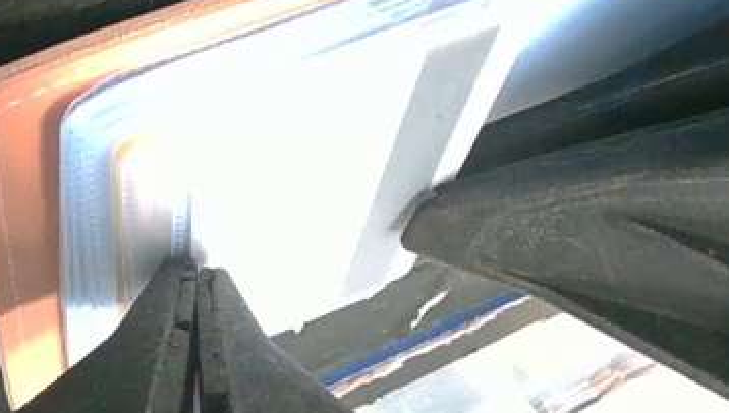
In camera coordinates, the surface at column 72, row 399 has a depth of 0.084 m.
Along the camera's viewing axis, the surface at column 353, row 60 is 0.121 m out.
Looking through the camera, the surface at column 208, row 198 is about 0.128 m away.
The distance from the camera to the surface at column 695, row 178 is 0.151 m.
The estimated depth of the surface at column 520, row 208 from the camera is 0.162 m.
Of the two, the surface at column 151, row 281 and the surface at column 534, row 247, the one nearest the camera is the surface at column 151, row 281.
